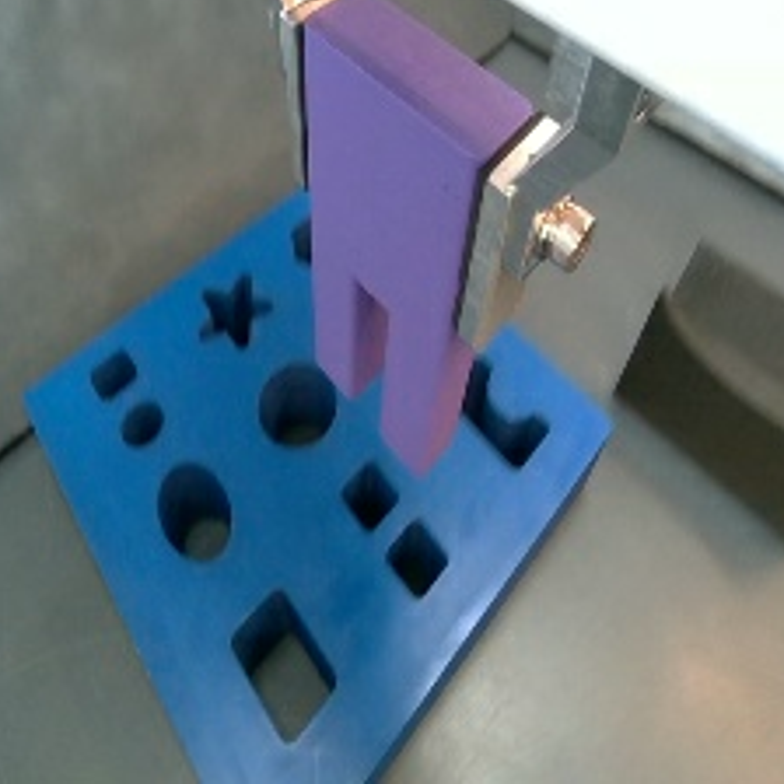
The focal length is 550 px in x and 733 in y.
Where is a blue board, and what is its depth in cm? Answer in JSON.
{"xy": [292, 596], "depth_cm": 24.5}
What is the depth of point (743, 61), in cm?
6.2
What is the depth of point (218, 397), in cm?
29.6
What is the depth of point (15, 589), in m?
0.295
